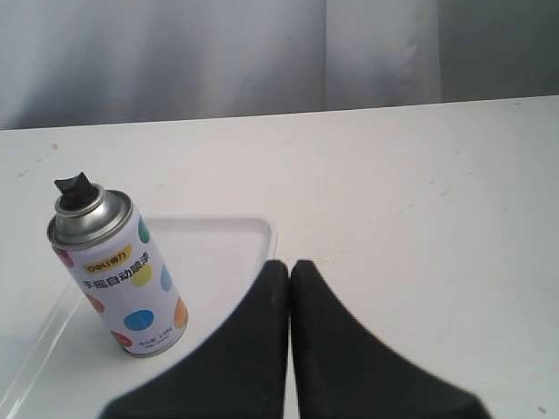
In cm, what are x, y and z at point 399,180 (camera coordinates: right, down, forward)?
(13.7, -3.3, 51.1)

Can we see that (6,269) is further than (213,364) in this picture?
Yes

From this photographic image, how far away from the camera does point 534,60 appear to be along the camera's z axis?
2.415 ft

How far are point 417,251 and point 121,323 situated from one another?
269 mm

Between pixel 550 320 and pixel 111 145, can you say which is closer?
pixel 550 320

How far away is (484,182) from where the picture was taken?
19.32 inches

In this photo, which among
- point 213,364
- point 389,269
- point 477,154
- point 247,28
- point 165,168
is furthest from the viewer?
point 247,28

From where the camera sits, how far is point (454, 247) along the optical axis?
0.427 m

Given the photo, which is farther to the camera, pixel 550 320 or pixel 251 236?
pixel 251 236

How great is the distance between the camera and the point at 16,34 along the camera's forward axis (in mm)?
729

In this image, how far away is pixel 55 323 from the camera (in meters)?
0.416

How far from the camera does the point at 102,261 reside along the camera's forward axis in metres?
0.304

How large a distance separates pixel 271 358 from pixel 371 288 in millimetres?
345

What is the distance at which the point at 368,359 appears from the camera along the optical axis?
2.76 inches

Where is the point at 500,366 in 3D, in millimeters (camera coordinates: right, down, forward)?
(163, 116, 337)

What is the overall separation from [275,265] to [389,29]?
2.111 feet

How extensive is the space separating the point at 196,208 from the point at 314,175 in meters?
0.144

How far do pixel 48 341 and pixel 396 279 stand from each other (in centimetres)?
31.3

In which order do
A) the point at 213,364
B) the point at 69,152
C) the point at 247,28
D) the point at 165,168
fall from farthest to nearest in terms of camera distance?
the point at 247,28 > the point at 69,152 > the point at 165,168 > the point at 213,364

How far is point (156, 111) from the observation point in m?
0.808

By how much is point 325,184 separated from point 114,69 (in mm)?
465

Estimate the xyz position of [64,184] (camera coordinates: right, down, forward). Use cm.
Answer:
(-14.0, -1.6, 29.5)

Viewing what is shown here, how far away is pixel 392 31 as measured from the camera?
666mm
